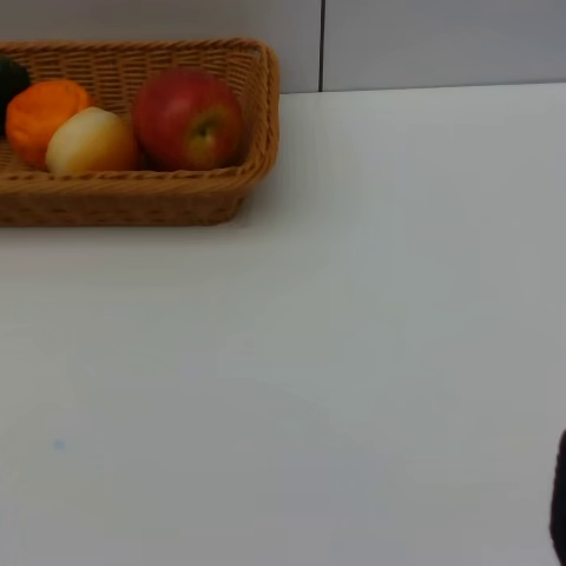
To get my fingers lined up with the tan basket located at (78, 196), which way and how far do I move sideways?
Estimate: 129 millimeters to the left.
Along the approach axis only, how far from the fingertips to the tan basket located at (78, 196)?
401 millimeters in the pointing direction.
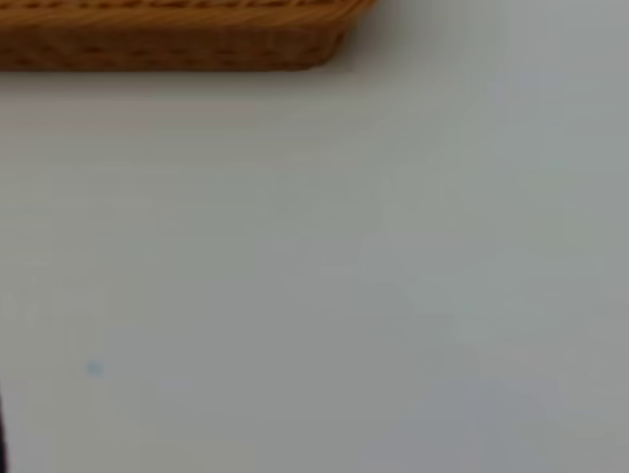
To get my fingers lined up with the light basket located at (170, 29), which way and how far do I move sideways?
Estimate: 100 millimeters to the left.
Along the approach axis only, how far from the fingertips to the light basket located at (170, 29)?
388 millimeters in the pointing direction.
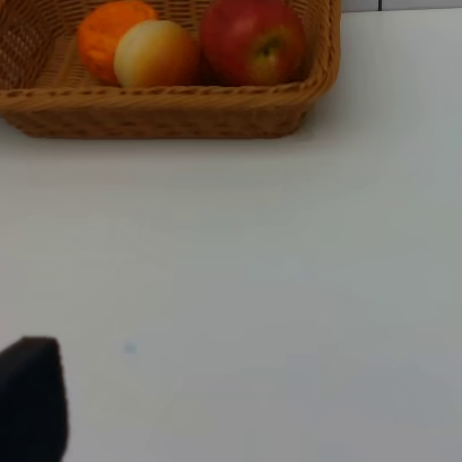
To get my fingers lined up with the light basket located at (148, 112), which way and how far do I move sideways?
Estimate: 130 millimeters to the left.
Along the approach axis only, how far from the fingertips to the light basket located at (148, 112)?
399 millimeters in the pointing direction.
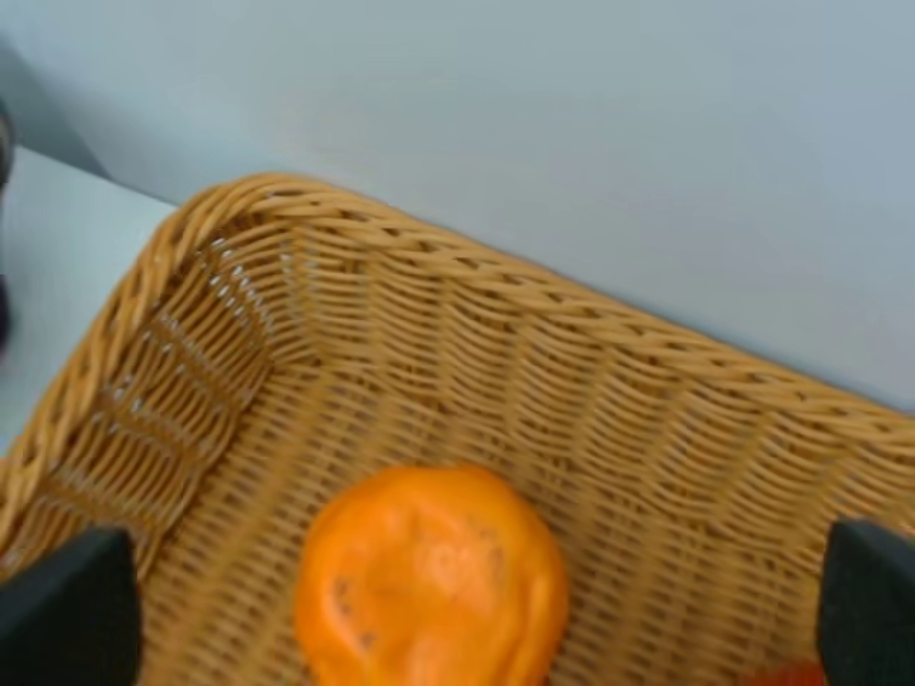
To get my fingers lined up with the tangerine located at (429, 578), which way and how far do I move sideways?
Estimate: 11 millimeters to the left.
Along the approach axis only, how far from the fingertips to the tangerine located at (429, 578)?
76 millimeters in the pointing direction.
